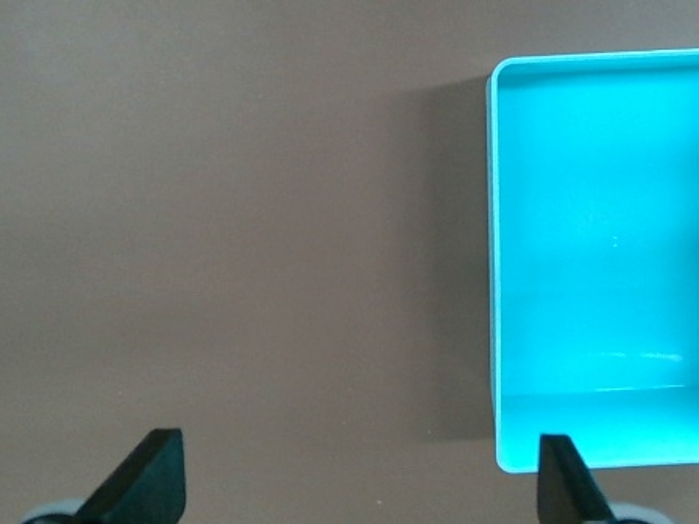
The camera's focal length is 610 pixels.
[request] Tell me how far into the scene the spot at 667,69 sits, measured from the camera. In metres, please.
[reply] 0.469 m.
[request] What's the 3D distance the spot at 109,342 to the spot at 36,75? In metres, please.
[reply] 0.245 m.
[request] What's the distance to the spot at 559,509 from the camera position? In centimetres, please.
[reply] 12.7 cm.
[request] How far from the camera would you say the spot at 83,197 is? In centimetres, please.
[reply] 55.0 cm.
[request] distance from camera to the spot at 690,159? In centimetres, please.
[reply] 48.9 cm.
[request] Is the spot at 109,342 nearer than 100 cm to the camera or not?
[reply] Yes.
